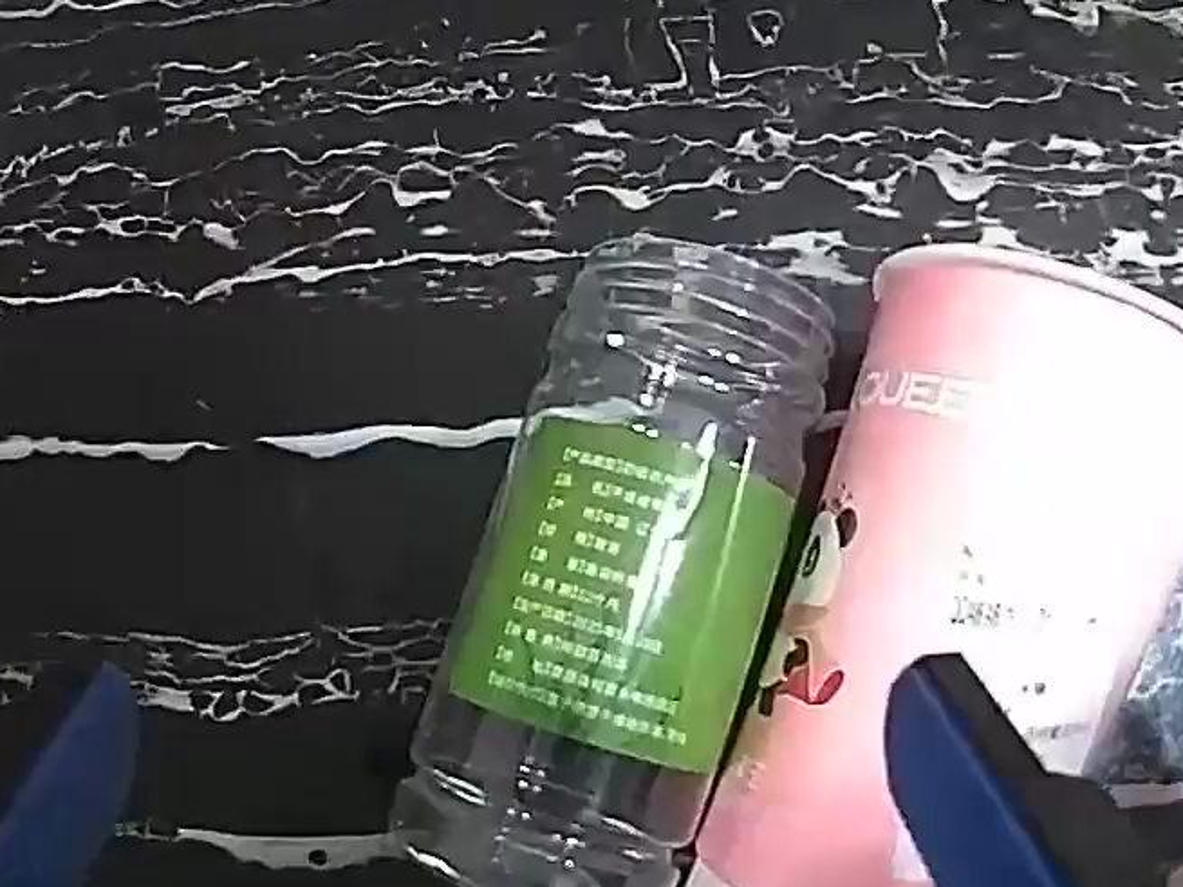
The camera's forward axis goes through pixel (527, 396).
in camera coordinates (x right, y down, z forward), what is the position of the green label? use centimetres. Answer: (2.1, 4.2, 20.2)
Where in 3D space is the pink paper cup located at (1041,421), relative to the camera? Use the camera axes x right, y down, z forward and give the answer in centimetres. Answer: (9.3, 1.4, 18.1)
